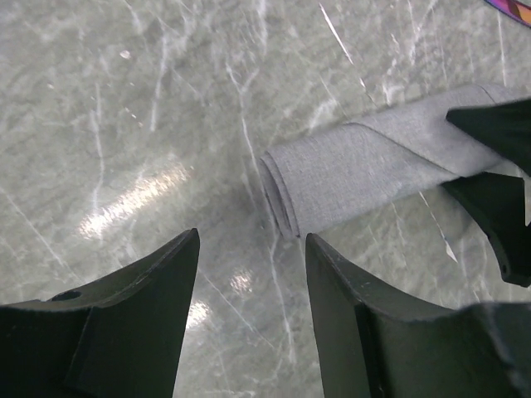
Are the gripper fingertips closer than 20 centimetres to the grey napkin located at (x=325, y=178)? Yes.
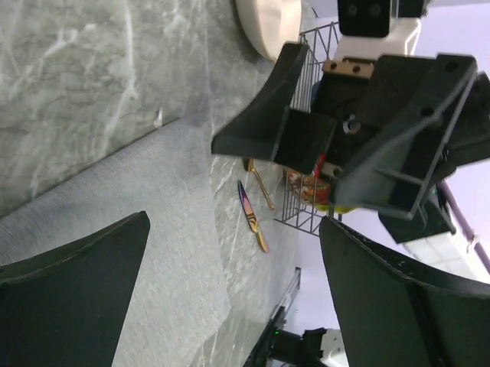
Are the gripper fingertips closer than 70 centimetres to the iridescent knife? Yes.
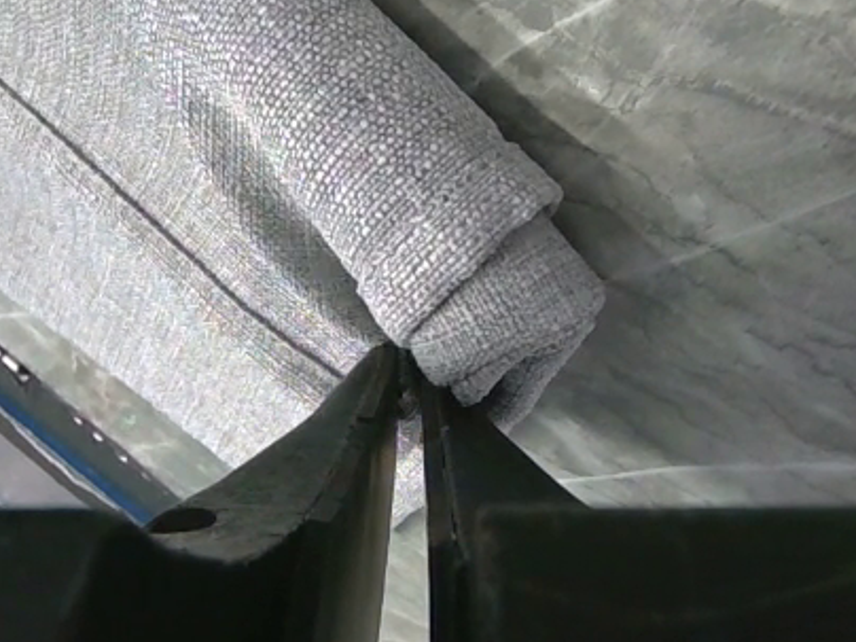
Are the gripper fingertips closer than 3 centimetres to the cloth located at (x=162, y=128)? No.
